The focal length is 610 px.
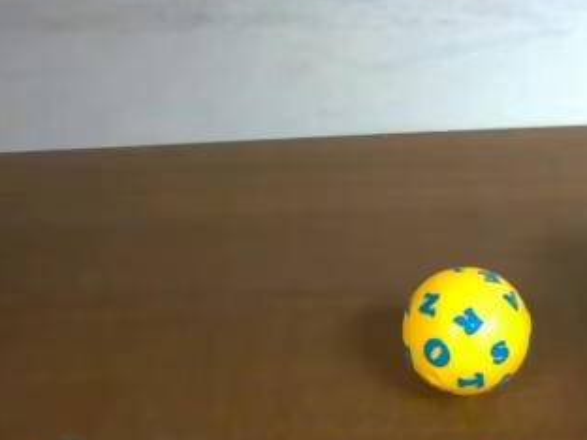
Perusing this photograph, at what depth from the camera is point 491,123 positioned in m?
0.604

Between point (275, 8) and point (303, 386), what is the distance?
376 millimetres

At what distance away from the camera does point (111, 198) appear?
1.868ft

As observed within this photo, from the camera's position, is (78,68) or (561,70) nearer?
(561,70)

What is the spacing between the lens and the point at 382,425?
304mm

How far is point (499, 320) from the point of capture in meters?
0.276

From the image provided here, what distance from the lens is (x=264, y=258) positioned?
1.487ft

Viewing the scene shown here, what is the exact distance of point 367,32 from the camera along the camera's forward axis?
578mm

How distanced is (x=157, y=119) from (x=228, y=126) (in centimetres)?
7.1

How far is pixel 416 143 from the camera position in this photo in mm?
596

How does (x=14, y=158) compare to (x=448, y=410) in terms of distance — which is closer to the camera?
(x=448, y=410)

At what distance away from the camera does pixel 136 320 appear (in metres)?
0.409

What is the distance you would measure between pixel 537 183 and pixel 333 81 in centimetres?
22.3

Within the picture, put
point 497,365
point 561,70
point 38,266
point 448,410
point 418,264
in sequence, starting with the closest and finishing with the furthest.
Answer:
point 497,365 < point 448,410 < point 418,264 < point 38,266 < point 561,70

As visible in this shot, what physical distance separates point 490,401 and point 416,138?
0.349m

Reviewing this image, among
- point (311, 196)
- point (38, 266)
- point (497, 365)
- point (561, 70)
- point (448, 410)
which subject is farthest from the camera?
point (561, 70)

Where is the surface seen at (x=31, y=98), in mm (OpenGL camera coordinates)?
(-254, 119, -659)

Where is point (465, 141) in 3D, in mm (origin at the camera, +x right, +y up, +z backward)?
(169, 76, -583)

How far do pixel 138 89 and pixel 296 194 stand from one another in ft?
0.702

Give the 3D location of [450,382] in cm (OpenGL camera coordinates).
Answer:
(7.7, -7.9, -28.6)

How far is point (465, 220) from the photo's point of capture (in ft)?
1.514

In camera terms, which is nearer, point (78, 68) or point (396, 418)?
point (396, 418)

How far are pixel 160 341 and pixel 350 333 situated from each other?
117 millimetres
